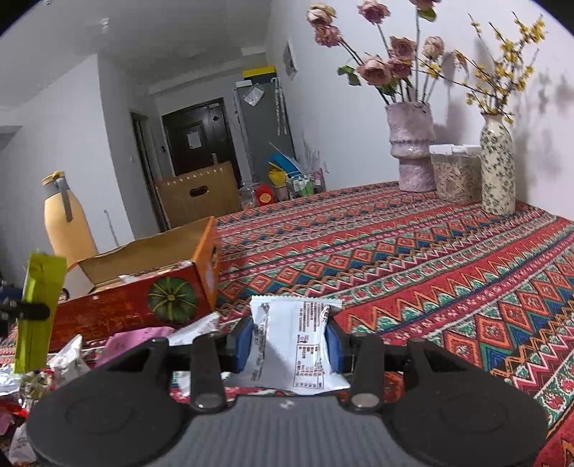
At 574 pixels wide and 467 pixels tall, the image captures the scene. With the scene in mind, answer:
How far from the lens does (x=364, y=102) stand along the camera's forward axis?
1.017m

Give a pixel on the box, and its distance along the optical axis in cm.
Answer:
(144, 298), 25.9 cm

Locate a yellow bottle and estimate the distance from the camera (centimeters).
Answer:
(66, 223), 54.5 centimeters

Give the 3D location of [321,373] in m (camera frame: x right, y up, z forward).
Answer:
(0.015, -0.052, 0.115)

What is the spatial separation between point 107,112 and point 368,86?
9.301 feet

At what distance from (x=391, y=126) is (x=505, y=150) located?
333 millimetres

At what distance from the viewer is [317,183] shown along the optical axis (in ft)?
6.898

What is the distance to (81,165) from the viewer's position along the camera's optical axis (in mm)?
2180

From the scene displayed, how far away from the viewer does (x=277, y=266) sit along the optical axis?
1.252 ft

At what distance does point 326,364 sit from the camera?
11.7 cm

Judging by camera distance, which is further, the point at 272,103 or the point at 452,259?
the point at 272,103

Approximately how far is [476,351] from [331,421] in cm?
18.0

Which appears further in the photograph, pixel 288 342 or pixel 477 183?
pixel 477 183

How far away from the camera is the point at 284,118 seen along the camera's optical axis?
2.840 metres

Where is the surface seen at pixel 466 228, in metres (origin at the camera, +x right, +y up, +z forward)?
(0.291, 0.051, 0.363)

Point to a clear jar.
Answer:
(454,172)

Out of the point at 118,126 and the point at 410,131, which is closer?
the point at 410,131

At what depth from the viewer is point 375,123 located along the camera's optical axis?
1.004 m

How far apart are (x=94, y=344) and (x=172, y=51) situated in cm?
405.2

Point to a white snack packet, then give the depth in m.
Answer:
(298, 341), 0.124 m

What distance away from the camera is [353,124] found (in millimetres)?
1221
